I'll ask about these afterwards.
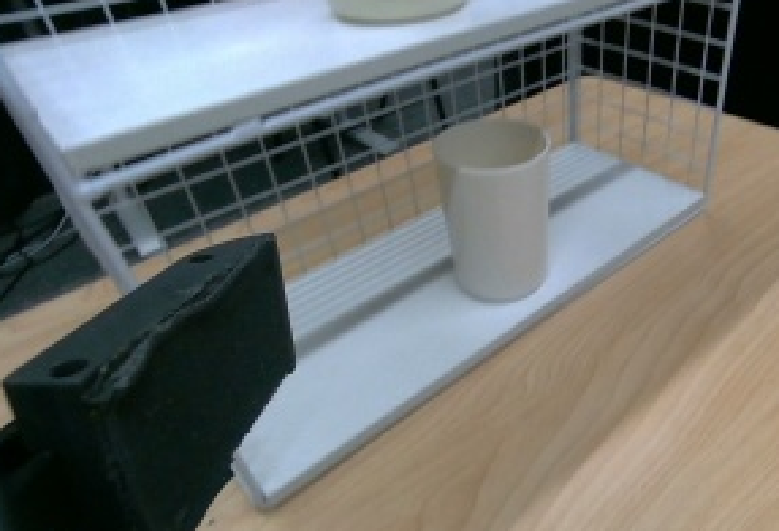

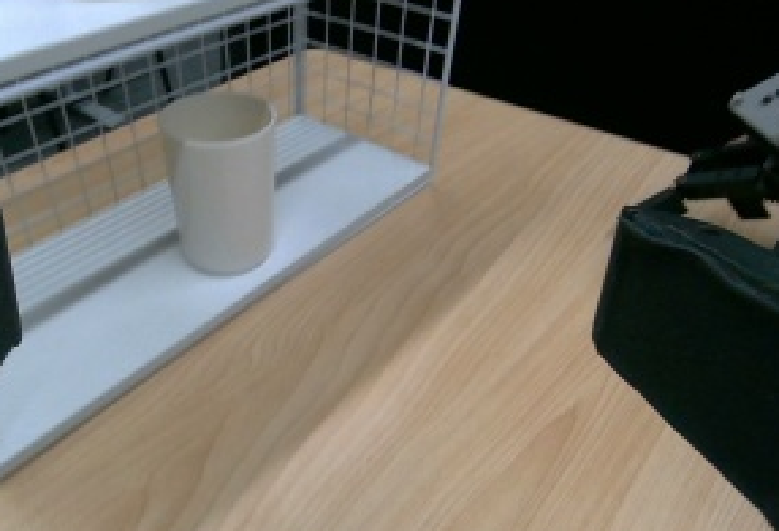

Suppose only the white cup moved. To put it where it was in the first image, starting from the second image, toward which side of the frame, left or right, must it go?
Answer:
right
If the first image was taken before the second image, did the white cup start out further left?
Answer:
no
